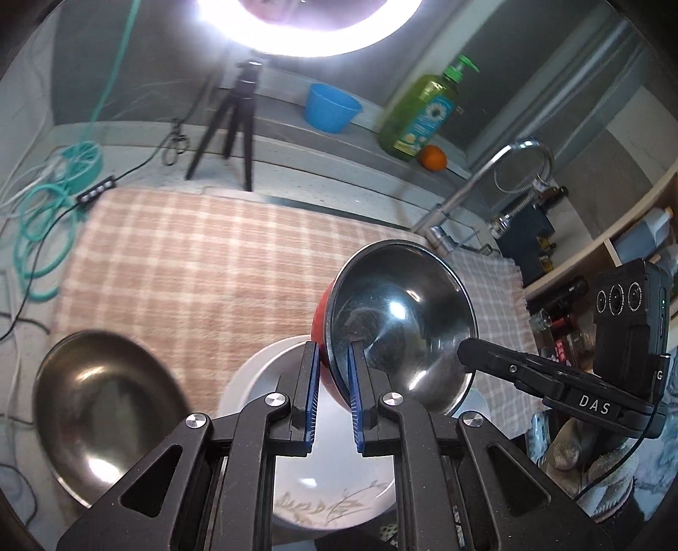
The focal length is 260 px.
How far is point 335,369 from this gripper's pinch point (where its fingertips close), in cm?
2.0

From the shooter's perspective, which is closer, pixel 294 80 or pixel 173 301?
pixel 173 301

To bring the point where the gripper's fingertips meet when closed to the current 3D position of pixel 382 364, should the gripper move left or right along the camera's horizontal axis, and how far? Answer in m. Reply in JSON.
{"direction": "right", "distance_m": 0.031}

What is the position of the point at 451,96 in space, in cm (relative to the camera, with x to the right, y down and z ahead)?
(23.0, -36.3, 37.9)

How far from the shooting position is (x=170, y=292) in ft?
0.769

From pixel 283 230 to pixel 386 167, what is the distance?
30.7cm

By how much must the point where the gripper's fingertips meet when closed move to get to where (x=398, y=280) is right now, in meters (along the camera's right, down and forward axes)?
(0.042, -0.035, 0.039)

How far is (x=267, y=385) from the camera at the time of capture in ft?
0.651

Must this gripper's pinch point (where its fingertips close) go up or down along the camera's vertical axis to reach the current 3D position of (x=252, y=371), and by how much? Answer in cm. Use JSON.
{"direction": "down", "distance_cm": 4.4}

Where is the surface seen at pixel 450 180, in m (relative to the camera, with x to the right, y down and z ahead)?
(0.317, -0.278, 0.628)

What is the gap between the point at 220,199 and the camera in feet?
1.066

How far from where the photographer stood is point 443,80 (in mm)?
364

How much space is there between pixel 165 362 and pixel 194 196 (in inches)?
8.76

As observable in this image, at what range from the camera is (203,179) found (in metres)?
0.364

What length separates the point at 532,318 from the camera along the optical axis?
0.572 m

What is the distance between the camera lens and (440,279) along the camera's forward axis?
16.7 centimetres

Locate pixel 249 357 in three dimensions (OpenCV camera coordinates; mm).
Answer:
(-86, 76, 246)

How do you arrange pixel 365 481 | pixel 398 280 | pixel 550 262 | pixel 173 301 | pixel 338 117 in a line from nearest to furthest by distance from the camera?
pixel 398 280 < pixel 365 481 < pixel 173 301 < pixel 338 117 < pixel 550 262

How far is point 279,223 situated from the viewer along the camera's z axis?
350 millimetres

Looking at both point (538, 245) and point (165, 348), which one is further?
point (538, 245)

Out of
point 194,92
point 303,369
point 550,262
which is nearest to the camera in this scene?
point 303,369

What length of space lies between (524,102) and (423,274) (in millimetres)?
813

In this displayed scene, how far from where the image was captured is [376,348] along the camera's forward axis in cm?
16.0

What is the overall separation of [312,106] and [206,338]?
1.377 feet

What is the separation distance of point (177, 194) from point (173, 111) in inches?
7.27

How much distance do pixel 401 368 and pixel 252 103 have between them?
350 mm
